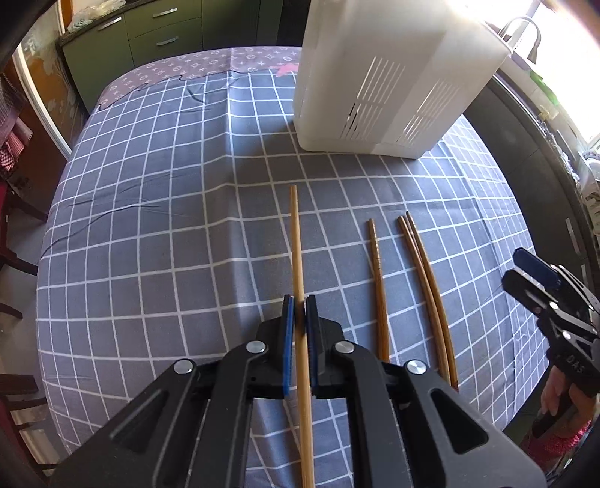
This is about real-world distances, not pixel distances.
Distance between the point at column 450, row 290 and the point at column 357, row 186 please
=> Roughly 11.5 cm in a straight line.
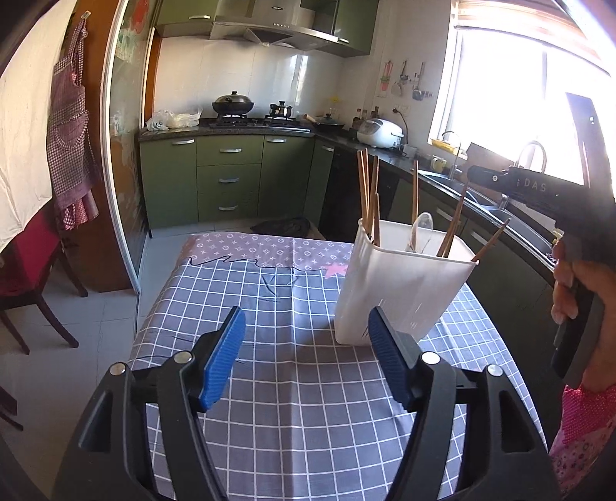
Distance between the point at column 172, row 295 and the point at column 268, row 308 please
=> Roughly 15.1 cm in a straight line.
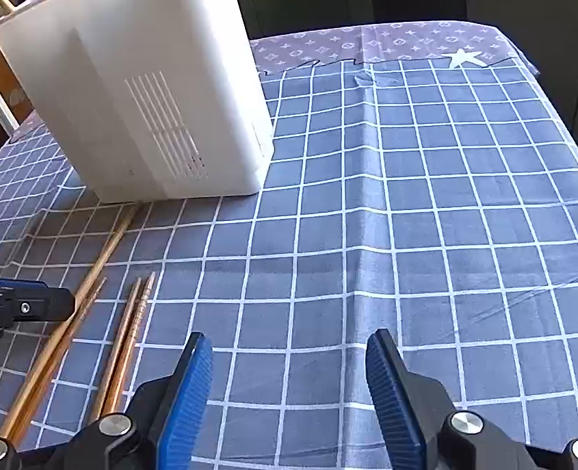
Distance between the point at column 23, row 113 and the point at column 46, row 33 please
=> Roughly 129.8 cm in a straight line.
